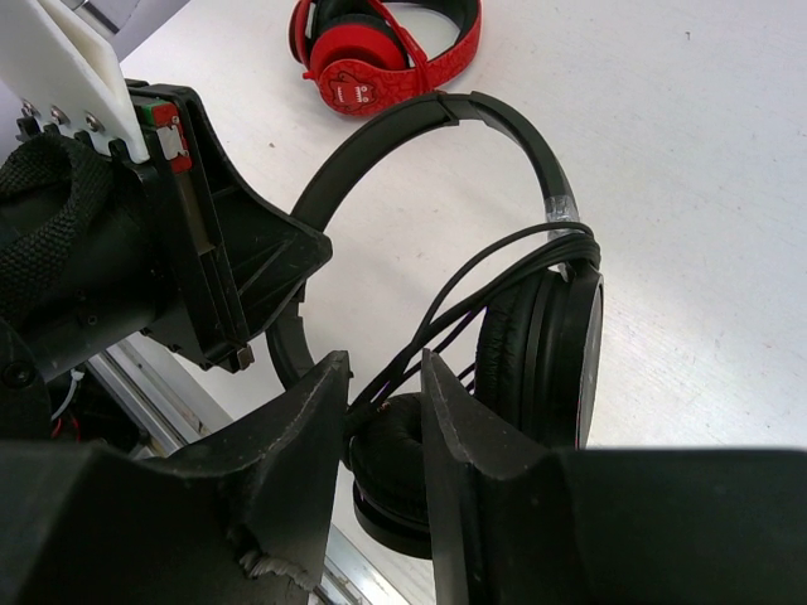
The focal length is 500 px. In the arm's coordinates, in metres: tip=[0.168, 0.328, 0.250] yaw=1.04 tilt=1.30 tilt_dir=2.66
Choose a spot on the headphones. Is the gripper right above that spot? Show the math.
Headphones: pixel (555, 340)
Going straight down, the gripper lands at: (408, 399)
Offset right in the picture ≈ 0.052 m
Offset up in the picture ≈ 0.008 m
Picture right, in the arm's axes = (cos(yaw), sin(yaw)) = (cos(1.04), sin(1.04)) = (0.506, 0.862)
Picture up, in the arm's axes = (-sin(yaw), cos(yaw)) = (-0.862, 0.506)
Move = offset right × picture right + offset up × picture up = 0.052 × (0.506, 0.862) + 0.008 × (-0.862, 0.506) = (0.019, 0.049) m
New position = tip + move = (0.168, 0.328) + (0.019, 0.049) = (0.187, 0.377) m
Distance to move = √(0.019² + 0.049²) = 0.053 m
Lined up (within 0.02 m)? 0.053 ≥ 0.02, so no
